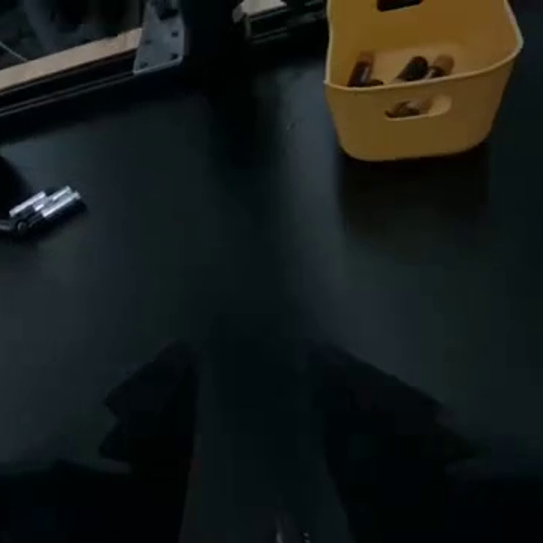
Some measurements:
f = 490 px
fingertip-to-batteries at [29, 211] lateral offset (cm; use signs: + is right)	-14
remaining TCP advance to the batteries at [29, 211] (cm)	26
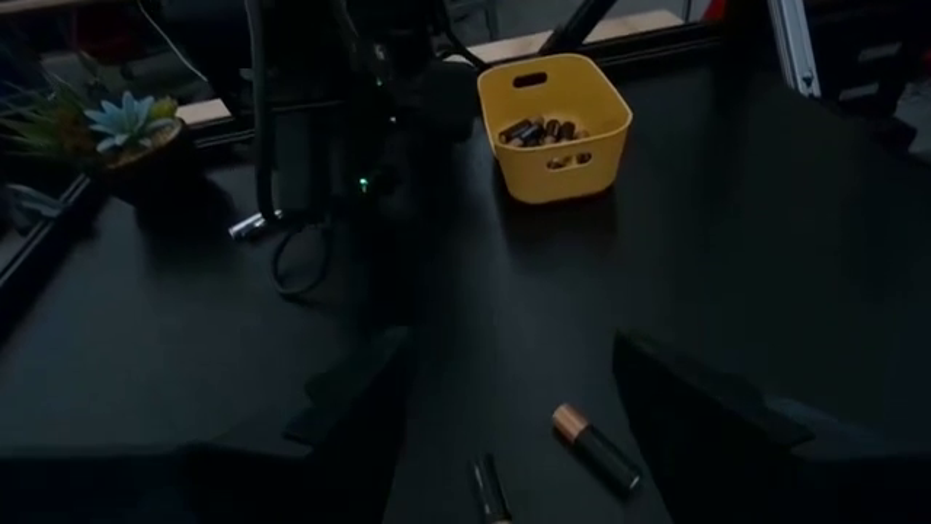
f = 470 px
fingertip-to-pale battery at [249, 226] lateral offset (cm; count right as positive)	-20
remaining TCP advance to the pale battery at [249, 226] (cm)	30
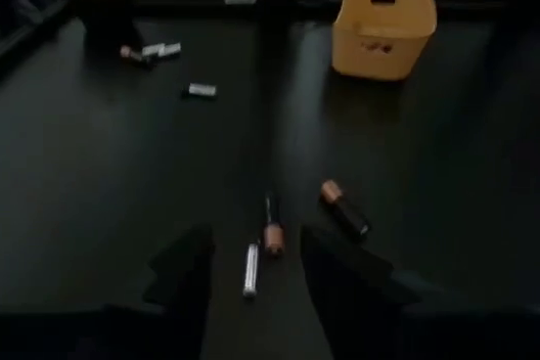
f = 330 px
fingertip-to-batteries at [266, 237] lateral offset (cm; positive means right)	+2
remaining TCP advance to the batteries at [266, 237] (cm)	11
